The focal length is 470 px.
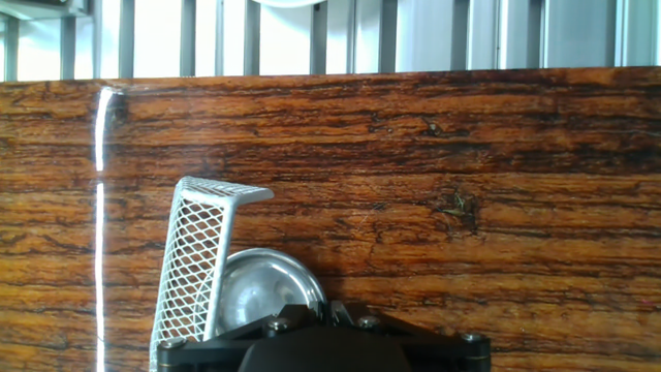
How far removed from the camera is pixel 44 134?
0.975ft

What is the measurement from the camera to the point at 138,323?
0.290 meters

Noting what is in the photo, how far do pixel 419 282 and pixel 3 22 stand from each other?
1.014ft

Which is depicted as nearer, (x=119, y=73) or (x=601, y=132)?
(x=601, y=132)

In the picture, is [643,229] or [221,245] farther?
[643,229]

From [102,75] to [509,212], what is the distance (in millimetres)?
257

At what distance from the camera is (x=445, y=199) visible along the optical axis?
262 mm

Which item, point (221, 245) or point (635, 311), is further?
point (635, 311)

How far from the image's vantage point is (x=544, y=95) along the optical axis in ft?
0.833

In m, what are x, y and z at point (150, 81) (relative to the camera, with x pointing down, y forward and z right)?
(-0.062, 0.287, -0.112)

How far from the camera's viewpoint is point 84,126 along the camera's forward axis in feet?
0.962

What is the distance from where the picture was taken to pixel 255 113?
27.7 cm

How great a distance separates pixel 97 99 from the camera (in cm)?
29.2

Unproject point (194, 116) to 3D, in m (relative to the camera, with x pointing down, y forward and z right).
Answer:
(-0.040, 0.283, -0.084)

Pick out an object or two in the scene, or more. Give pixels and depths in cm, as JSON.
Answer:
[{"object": "plate", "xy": [258, 289], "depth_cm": 26.4}, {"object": "red-and-white lattice card", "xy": [196, 257], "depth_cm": 21.8}]

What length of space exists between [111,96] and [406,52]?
182 mm

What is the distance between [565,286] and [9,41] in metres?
0.368

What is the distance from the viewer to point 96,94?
292 millimetres
